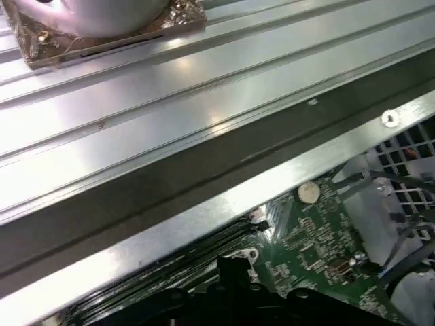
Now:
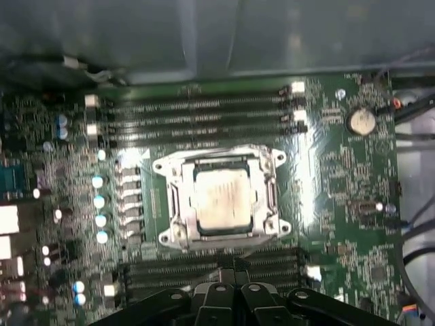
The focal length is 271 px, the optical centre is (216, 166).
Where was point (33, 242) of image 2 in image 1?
out of view
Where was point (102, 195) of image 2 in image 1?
out of view
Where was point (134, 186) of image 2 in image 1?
out of view
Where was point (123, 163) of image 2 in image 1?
out of view
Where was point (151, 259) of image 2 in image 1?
out of view
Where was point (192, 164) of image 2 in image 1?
hidden
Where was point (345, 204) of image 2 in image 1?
[323, 270]
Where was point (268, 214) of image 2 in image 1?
hidden
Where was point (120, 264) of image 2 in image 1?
out of view
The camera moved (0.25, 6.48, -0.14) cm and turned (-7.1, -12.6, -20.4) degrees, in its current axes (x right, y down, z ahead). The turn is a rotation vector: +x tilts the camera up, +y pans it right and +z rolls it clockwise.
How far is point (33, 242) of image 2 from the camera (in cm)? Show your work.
Match in image 1: out of view, so can't triangulate
Depth by eye ≈ 20.1 cm
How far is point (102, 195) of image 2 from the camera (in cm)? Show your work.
Match in image 1: out of view, so can't triangulate
Depth by eye ≈ 20.3 cm
